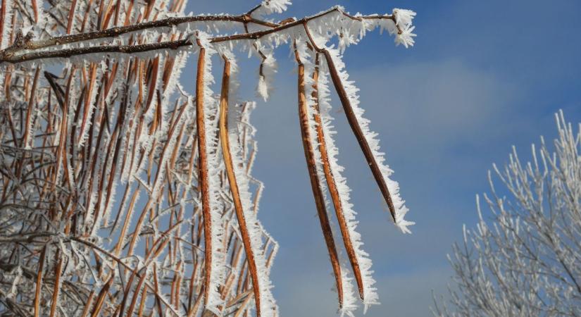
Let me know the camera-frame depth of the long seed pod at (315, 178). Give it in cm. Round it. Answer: 105 cm
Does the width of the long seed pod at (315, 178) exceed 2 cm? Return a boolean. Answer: false
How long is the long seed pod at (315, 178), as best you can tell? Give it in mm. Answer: 330 mm
